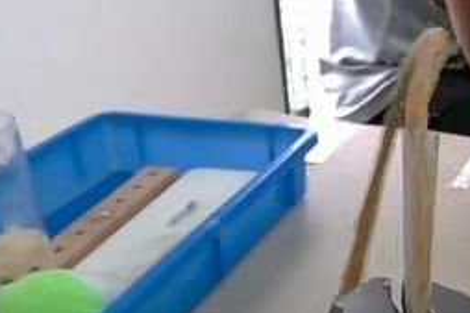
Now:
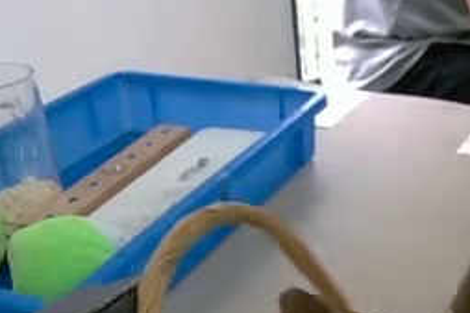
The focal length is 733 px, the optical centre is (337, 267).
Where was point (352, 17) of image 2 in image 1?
[338, 44]
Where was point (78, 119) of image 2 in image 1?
[62, 163]
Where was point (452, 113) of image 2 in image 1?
[445, 145]
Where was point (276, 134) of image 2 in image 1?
[267, 175]
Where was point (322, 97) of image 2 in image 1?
[313, 134]
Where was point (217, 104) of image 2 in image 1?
[205, 144]
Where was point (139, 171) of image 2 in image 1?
[127, 216]
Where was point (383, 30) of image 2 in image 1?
[370, 56]
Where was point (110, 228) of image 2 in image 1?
[98, 281]
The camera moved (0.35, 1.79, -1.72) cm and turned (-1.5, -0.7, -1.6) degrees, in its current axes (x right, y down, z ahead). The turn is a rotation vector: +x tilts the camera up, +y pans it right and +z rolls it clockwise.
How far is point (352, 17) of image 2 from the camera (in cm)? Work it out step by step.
Same point in image 1: (338, 44)
Lens distortion: small
Without the rotation = (338, 44) rotated by (1.5, 0.7, 1.6) degrees = (354, 23)
Disparity in y = 23 - 17 = 6 px, too small to triangulate
Estimated depth ≈ 146.3 cm
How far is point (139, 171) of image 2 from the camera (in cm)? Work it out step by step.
Same point in image 1: (127, 216)
Lens distortion: small
Without the rotation = (127, 216) rotated by (1.5, 0.7, 1.6) degrees = (138, 191)
Disparity in y = 191 - 171 = 20 px
Pixels from centre = 191 - 267 = -76 px
Depth = (focal length · move down - pixels from centre · move ahead) / disparity = (733 · 1.79 - (-76) · (-1.72)) / 20 = (1312.07 - 130.72) / 20 = 1181.35 / 20 = 59.1 cm
